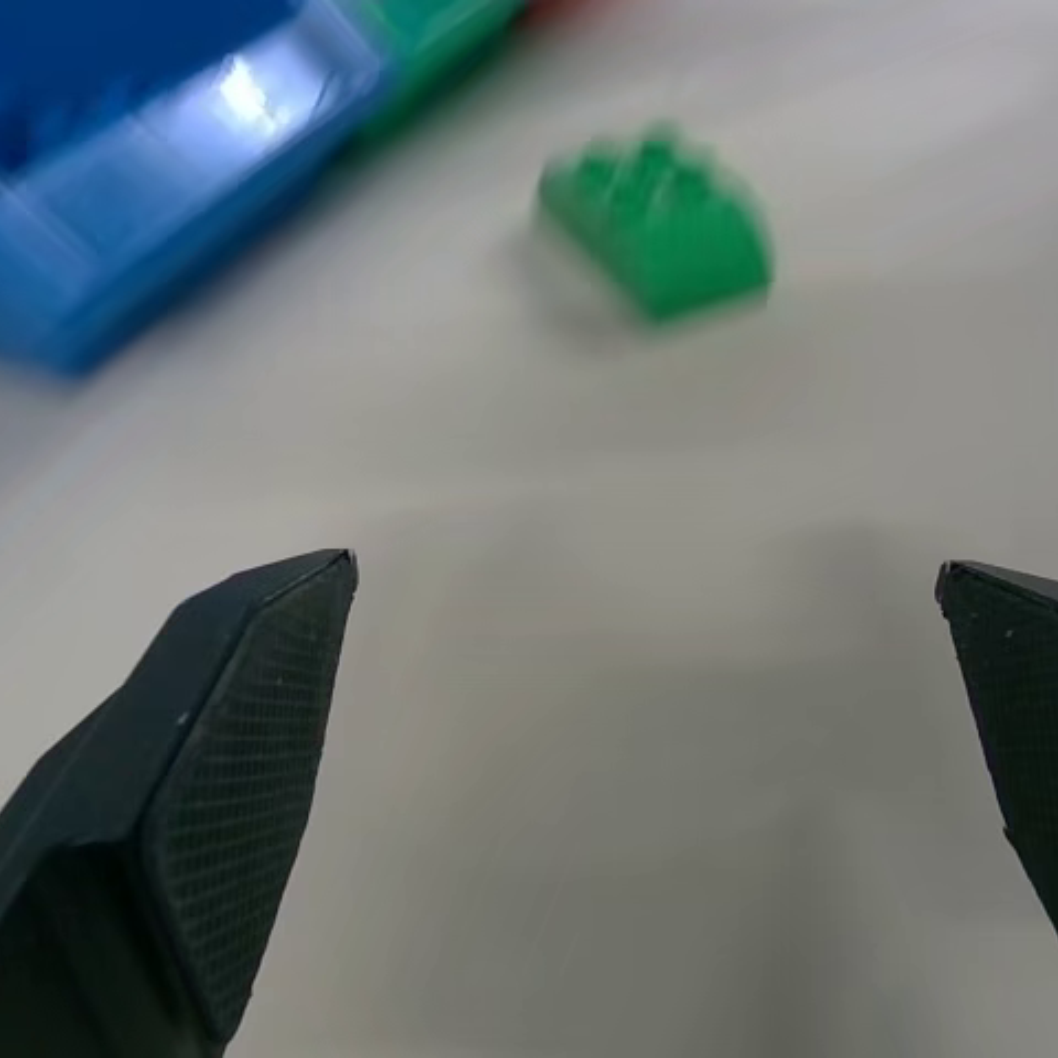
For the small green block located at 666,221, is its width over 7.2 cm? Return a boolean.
false
